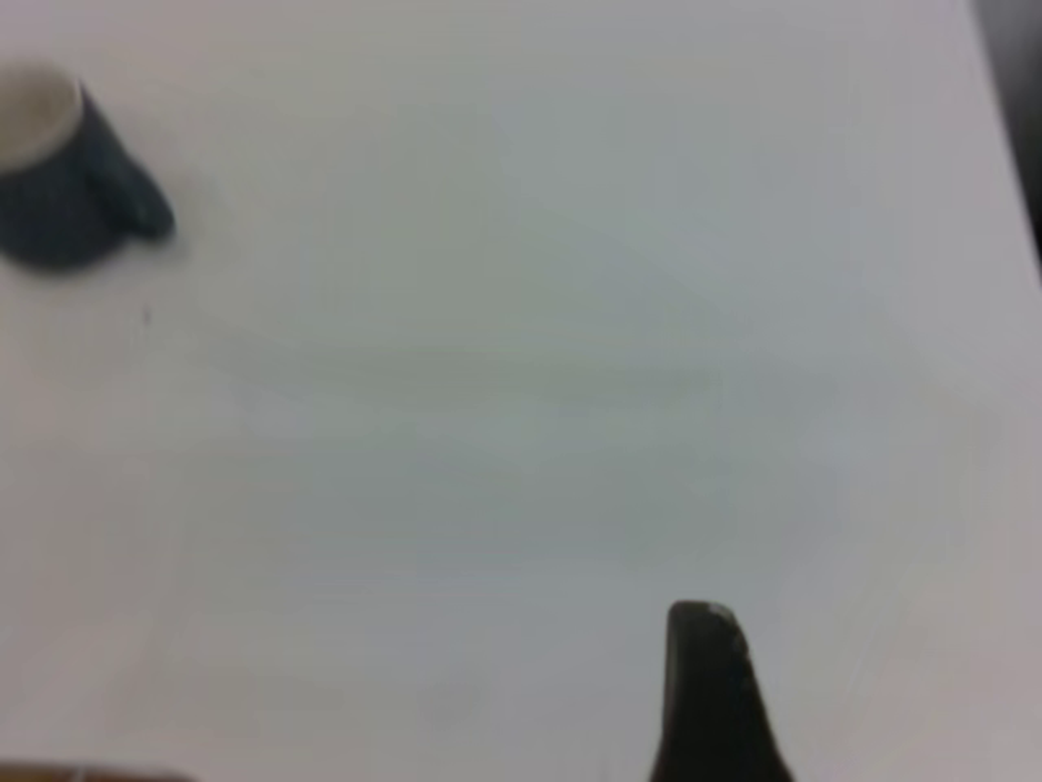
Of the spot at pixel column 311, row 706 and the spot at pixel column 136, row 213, the spot at pixel column 311, row 706 is lower.
